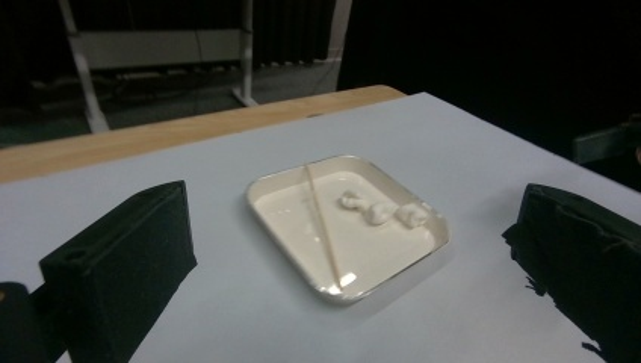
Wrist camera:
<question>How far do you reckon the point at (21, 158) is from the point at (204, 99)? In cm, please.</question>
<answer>Approx. 160.0 cm</answer>
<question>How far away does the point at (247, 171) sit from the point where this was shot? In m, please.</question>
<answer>Approx. 0.355 m</answer>
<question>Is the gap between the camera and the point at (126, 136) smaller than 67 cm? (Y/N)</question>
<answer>Y</answer>
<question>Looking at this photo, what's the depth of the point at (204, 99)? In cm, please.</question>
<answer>Approx. 185.1 cm</answer>
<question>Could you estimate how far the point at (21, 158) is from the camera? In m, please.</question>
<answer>Approx. 0.350 m</answer>
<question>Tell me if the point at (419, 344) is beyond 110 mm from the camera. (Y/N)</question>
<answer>Y</answer>
